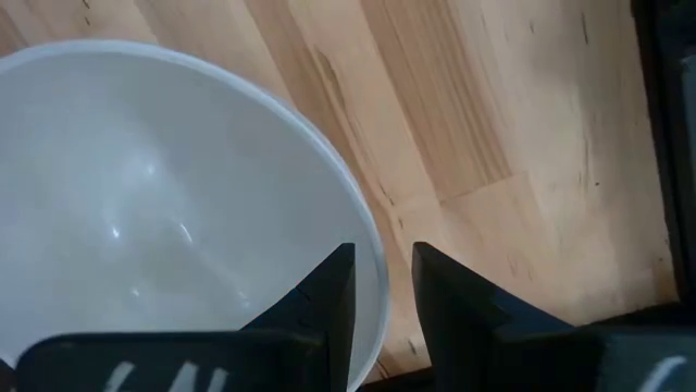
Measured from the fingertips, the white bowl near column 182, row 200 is 115mm away.
